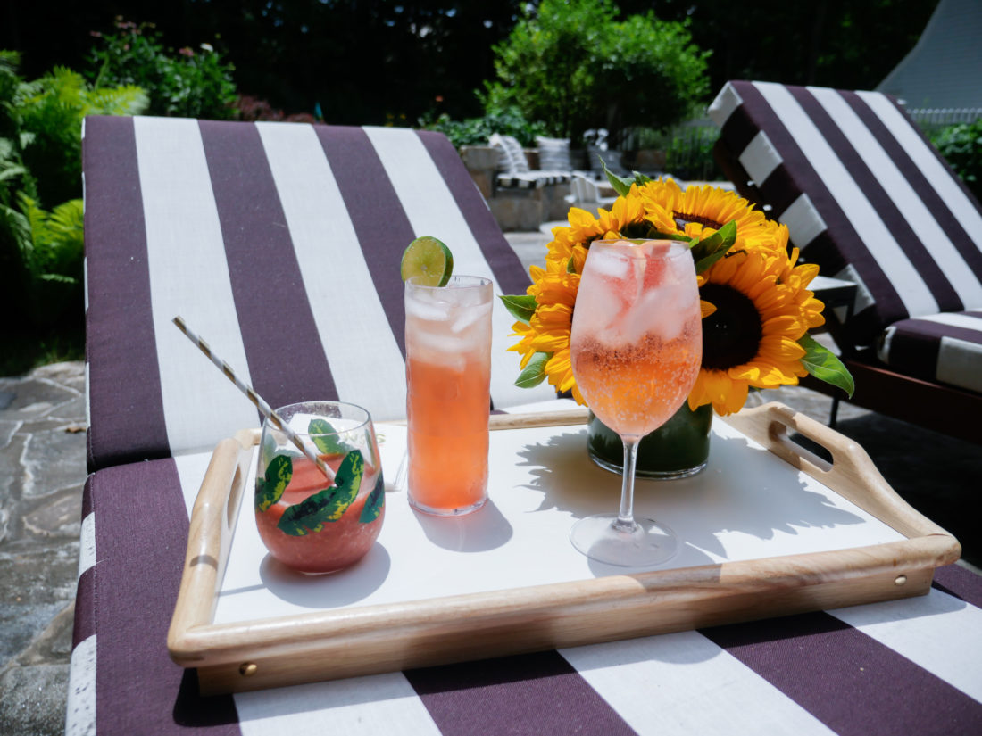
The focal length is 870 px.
**Question:** Depth estimate for the sunflower bouquet seen at column 726, row 281, please. (in mm) Roughly is fine. Format: JSON
**Answer:** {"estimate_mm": 699}

**Question:** Depth estimate for the watermelon print glass seen at column 312, row 498, please. (in mm) Roughly is fine. Format: JSON
**Answer:** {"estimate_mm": 556}

**Question:** Depth estimate for the striped chaise lounge cushion seen at column 264, row 270, please. (in mm) Roughly is fine. Format: JSON
**Answer:** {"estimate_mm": 1114}

**Question:** Depth estimate for the striped paper straw seen at column 254, row 398, please. (in mm) Roughly is fine. Format: JSON
**Answer:** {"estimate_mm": 572}

